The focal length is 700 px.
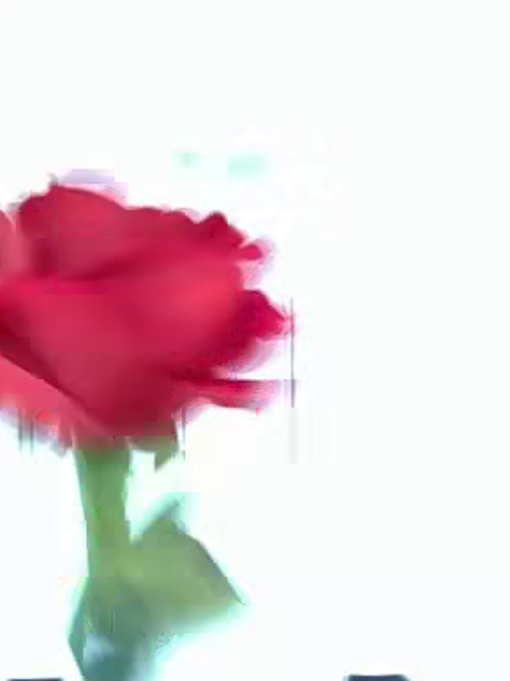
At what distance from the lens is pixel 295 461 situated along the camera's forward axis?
298mm

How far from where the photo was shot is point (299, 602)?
0.966 ft

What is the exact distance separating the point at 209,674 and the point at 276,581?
0.154 ft

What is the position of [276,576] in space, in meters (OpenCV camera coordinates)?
(0.009, 0.100, 0.292)

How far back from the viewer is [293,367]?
29.9cm

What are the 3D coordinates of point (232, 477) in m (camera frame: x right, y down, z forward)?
(-0.010, 0.057, 0.289)

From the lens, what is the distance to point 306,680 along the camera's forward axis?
11.56 inches

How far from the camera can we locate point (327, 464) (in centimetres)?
30.2

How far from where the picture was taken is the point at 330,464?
0.302m

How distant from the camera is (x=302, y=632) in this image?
294mm

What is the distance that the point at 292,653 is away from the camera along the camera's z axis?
0.959 ft

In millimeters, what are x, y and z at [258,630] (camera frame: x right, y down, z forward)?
(1, 122, 289)

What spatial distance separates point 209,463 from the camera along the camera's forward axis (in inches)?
11.26
